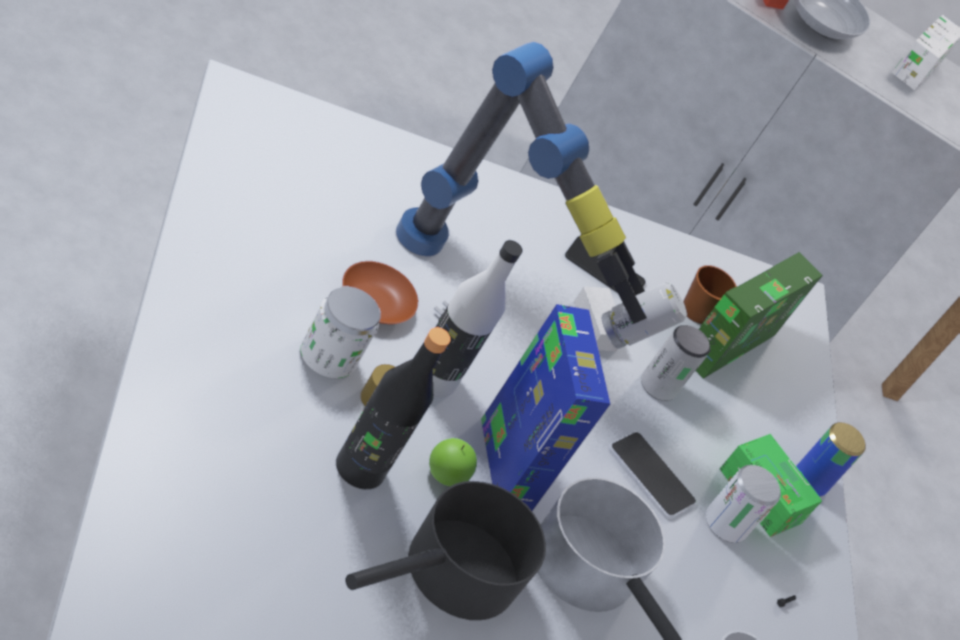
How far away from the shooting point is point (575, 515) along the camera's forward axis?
2.695 m

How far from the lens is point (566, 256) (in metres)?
3.069

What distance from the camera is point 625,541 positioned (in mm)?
2689

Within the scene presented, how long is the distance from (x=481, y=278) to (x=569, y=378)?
0.716ft

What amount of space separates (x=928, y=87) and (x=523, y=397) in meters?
1.766

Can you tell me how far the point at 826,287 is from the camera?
4205 mm

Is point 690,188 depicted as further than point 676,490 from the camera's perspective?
Yes

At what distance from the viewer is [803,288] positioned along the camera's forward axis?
302.0cm

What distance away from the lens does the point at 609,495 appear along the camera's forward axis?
104.79 inches

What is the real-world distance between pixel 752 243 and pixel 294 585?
2069 mm

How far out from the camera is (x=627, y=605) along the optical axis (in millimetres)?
2630

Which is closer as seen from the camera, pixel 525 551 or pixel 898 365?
pixel 525 551

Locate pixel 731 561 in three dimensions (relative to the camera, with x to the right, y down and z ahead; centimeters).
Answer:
(38.3, 36.7, 277.0)

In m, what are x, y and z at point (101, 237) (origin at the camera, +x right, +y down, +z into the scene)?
(-0.804, -0.175, 3.867)

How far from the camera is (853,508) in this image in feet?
13.977

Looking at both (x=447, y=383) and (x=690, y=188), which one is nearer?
(x=447, y=383)

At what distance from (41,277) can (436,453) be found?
1426 millimetres
